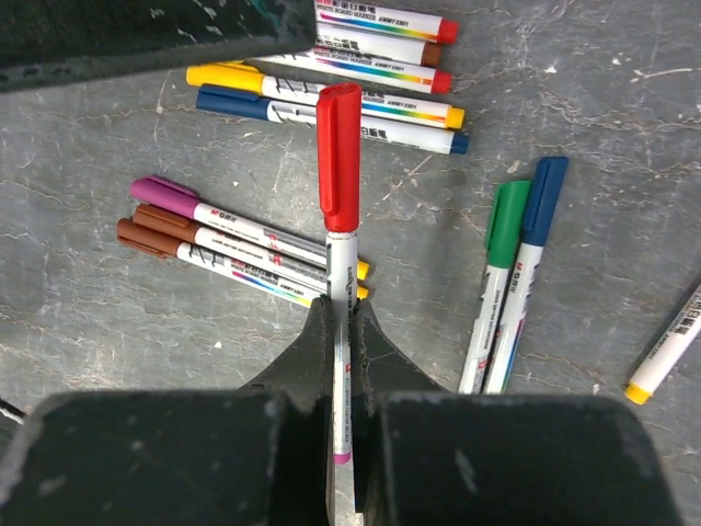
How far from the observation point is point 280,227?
0.767 feet

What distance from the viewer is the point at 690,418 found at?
20.6cm

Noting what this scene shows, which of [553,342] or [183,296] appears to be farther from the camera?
[183,296]

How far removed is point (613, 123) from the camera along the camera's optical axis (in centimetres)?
19.0

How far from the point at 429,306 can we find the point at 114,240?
0.630 ft

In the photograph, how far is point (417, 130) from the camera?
0.199 m

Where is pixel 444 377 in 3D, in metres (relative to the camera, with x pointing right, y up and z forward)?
(0.050, -0.061, 0.229)

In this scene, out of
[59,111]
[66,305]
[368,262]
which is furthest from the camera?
[66,305]

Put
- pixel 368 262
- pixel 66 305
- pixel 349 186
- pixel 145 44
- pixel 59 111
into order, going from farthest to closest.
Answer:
pixel 66 305 → pixel 59 111 → pixel 368 262 → pixel 349 186 → pixel 145 44

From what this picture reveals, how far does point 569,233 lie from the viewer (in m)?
0.202

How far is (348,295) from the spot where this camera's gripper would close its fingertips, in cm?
1.5

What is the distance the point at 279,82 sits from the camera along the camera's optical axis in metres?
0.211

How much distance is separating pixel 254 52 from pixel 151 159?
182 mm

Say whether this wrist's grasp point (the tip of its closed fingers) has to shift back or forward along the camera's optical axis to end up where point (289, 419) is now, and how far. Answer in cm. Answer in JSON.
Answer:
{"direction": "back", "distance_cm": 11.4}

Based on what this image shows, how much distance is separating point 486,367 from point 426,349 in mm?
32

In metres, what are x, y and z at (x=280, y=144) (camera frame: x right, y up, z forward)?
(-0.037, 0.063, 0.225)

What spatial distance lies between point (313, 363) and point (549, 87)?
0.175 m

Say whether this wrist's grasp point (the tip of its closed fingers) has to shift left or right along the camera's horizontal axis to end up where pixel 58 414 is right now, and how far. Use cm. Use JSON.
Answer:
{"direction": "left", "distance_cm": 2.1}

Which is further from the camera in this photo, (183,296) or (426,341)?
(183,296)

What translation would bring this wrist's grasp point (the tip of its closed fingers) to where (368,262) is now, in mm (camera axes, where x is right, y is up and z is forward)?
(11, 18, 77)

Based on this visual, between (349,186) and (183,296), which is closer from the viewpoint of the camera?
(349,186)

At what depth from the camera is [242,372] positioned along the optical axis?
25.6 centimetres

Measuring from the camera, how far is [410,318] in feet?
0.745

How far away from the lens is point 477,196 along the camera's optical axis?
209mm

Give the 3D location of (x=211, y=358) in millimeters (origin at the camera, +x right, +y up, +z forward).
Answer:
(-84, -57, 259)

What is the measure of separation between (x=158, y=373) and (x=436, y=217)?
19.7cm

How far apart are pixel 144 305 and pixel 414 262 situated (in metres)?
0.168
